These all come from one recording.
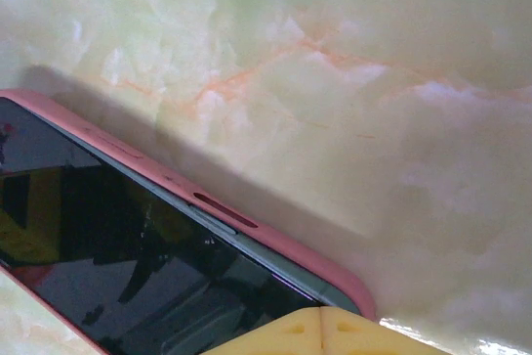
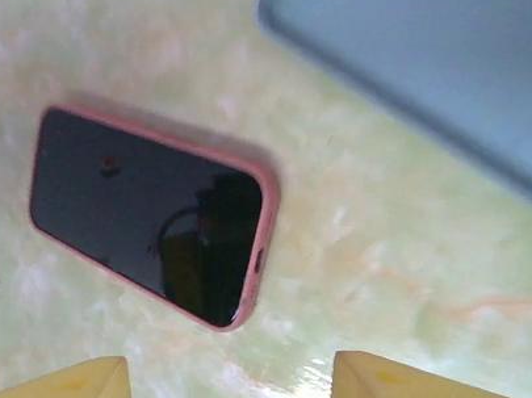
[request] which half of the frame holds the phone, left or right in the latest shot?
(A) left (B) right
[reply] (A)
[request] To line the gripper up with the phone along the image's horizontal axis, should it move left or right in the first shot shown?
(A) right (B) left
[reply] (B)
